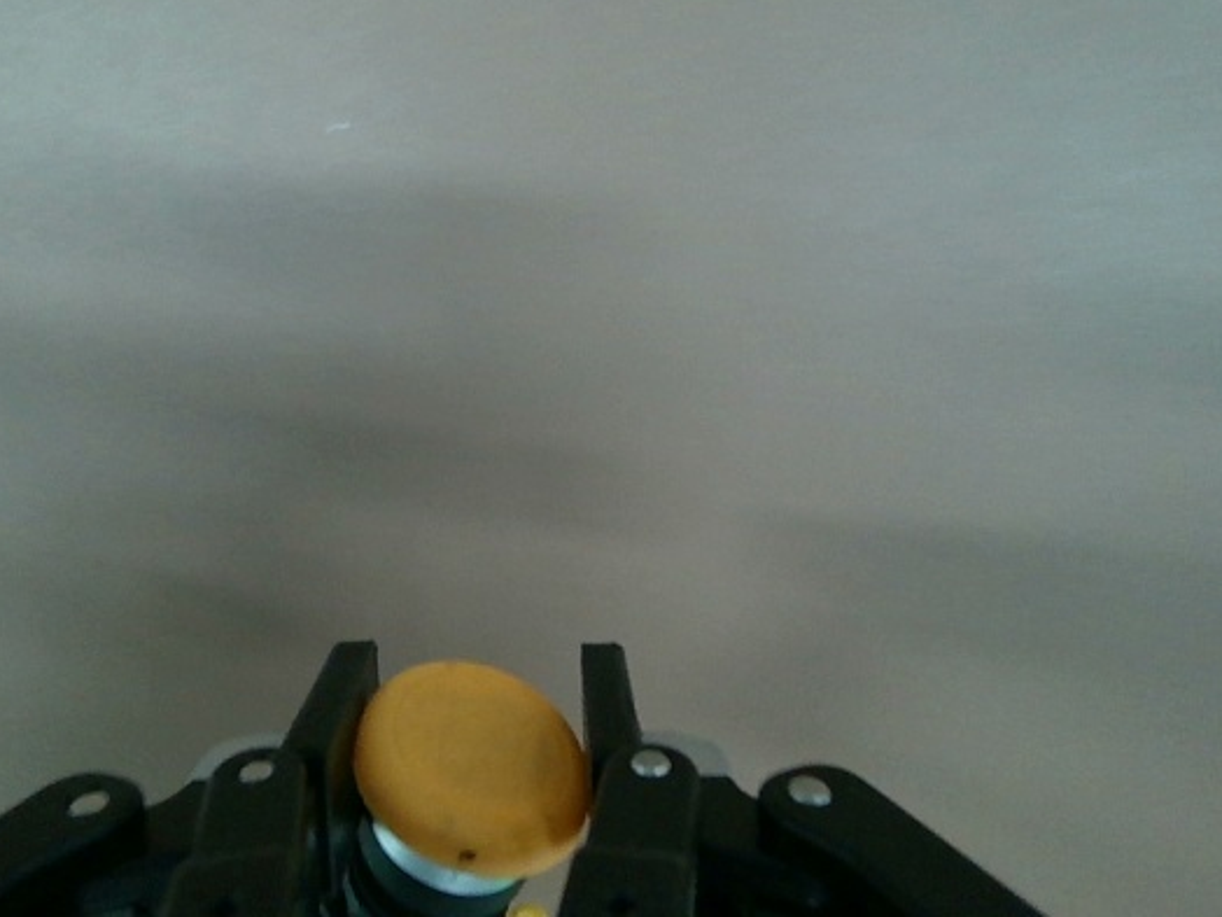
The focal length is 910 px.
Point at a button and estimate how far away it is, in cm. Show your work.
Location: (472, 773)
Edges: (444, 869), (503, 673)
Apparent span = √((503 − 444)² + (869 − 673)²) = 205 px
True span ≈ 3.3 cm
Depth = focal length × true span / apparent span = 910 × 3.3 / 205 = 14.6 cm
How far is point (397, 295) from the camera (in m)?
0.301
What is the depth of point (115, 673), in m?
0.344
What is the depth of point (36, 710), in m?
0.353
